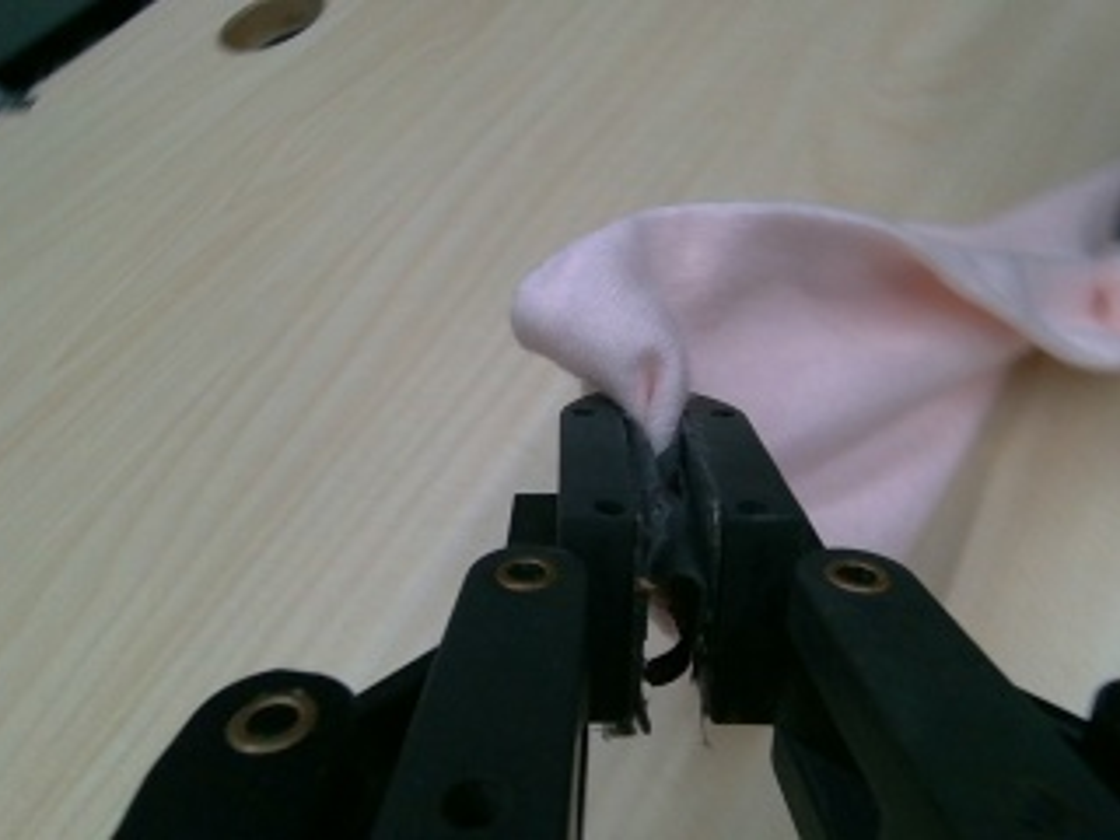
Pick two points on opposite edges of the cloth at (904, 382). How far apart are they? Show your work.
Actual span ≈ 5.7 cm
Edge pixels: (887, 222), (920, 521)
Span in the image = √((920 - 887)² + (521 - 222)²) = 301 px
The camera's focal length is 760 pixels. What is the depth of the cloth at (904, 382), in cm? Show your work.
Depth = focal length · actual span / span in the image = 760 · 5.7 / 301 = 14.4 cm
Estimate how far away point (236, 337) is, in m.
0.222
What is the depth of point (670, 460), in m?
0.106
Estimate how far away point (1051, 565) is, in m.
0.143
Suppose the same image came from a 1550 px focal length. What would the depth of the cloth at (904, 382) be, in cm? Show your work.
Depth = focal length · actual span / span in the image = 1550 · 5.7 / 301 = 29.4 cm
